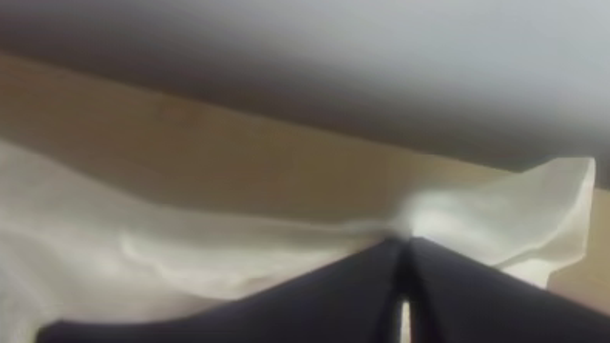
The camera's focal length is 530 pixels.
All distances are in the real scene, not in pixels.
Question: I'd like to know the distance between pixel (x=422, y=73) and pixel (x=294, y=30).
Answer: 10.7 cm

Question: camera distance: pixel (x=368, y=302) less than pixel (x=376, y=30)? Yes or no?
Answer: Yes

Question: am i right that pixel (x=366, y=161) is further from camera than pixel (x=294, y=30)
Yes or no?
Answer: No

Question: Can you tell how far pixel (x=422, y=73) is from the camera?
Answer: 39.7 cm

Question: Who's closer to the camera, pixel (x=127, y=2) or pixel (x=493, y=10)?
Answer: Pixel (x=493, y=10)

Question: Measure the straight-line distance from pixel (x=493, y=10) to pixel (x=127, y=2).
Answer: 32.7 cm

